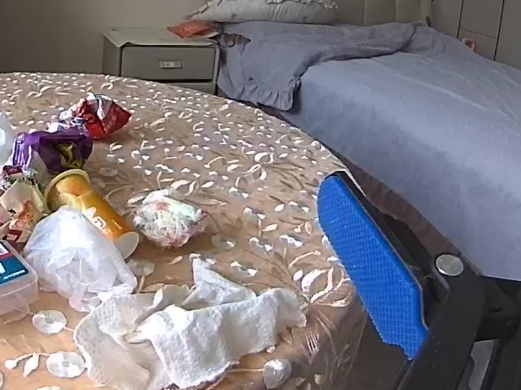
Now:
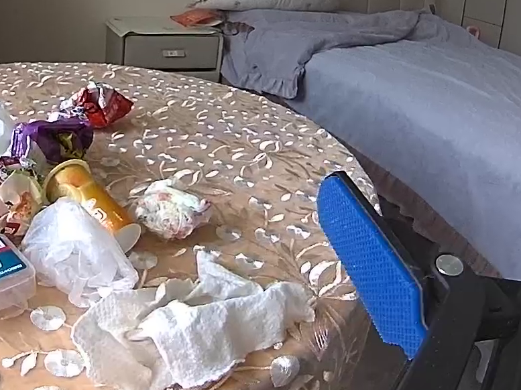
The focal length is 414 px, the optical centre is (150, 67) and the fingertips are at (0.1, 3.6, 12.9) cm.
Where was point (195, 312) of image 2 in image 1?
[191, 316]
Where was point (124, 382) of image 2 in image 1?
[123, 383]
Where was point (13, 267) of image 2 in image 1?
[15, 272]
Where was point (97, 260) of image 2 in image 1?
[98, 266]
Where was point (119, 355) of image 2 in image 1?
[119, 356]
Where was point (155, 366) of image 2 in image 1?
[153, 368]
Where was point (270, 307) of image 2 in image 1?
[263, 312]
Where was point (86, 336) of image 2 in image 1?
[88, 338]
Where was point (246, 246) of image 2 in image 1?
[240, 255]
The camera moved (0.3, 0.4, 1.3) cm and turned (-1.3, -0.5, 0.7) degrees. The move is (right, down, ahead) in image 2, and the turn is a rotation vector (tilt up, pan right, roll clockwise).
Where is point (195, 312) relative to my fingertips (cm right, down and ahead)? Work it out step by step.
Same point in image 1: (191, 316)
Lens distortion: too large to triangulate
Estimated depth ≈ 21.3 cm
Right of the camera ≈ 2.7 cm
Down from the camera ≈ 14.5 cm
From the fingertips = (right, down, depth) - fingertips = (2.7, 14.5, 21.3) - (0.1, 3.6, 12.9) = (2.6, 10.9, 8.4) cm
Between the fingers? no
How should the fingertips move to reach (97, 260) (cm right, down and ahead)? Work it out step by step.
Same point in image 1: (98, 266)
Lens distortion: too large to triangulate
Estimated depth ≈ 24.3 cm
Right of the camera ≈ -3.4 cm
Down from the camera ≈ 12.3 cm
From the fingertips = (right, down, depth) - fingertips = (-3.4, 12.3, 24.3) - (0.1, 3.6, 12.9) = (-3.5, 8.7, 11.4) cm
Between the fingers? no
